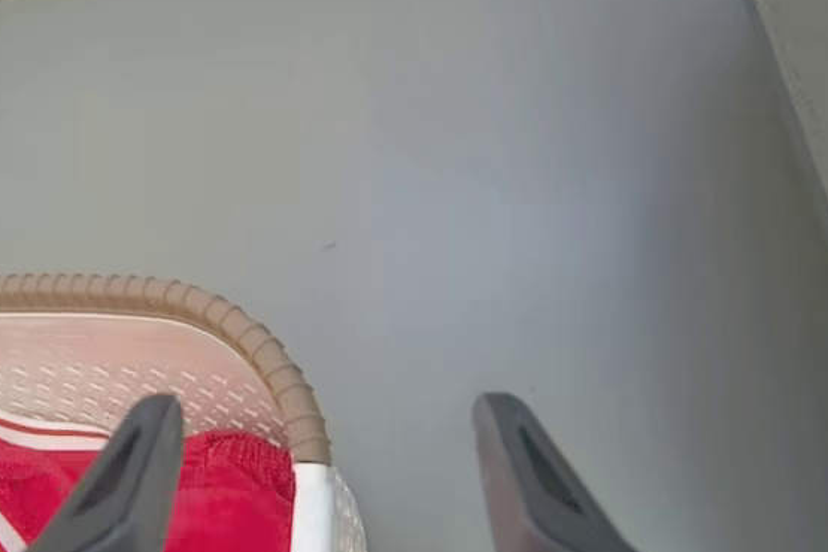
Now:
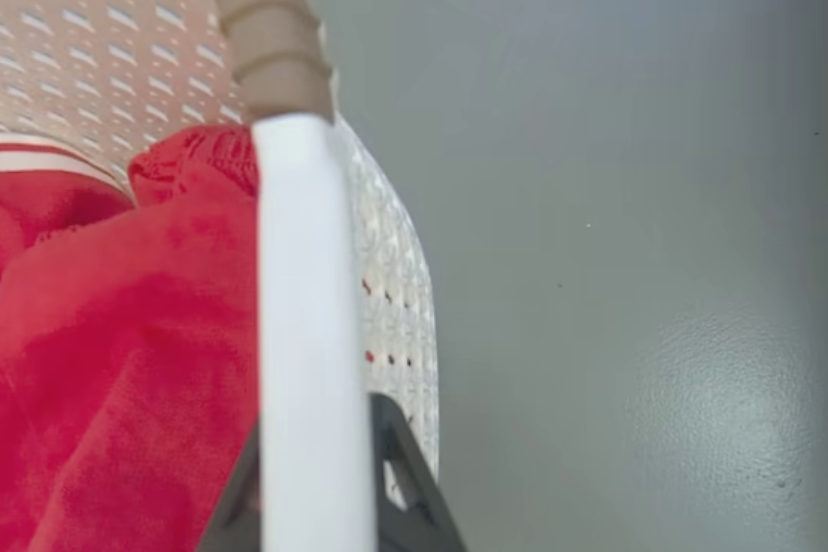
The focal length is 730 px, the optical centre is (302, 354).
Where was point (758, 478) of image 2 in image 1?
out of view
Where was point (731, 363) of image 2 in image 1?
out of view
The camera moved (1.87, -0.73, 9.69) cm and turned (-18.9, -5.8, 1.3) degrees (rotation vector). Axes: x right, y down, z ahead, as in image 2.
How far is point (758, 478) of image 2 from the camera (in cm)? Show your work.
In image 1: out of view, so can't triangulate
Estimated depth ≈ 20.6 cm
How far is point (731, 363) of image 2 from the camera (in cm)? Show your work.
In image 1: out of view, so can't triangulate
Estimated depth ≈ 20.7 cm
